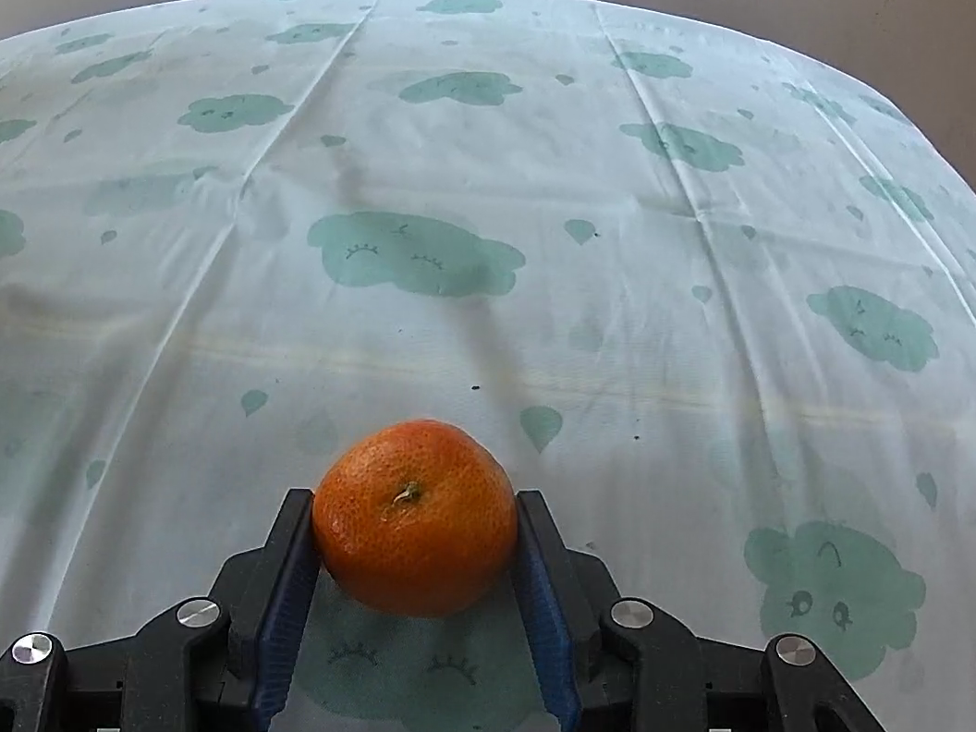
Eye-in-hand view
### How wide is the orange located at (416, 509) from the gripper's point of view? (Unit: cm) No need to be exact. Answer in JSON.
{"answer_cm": 4}

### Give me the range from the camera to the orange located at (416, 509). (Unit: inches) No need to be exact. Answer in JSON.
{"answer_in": 4}

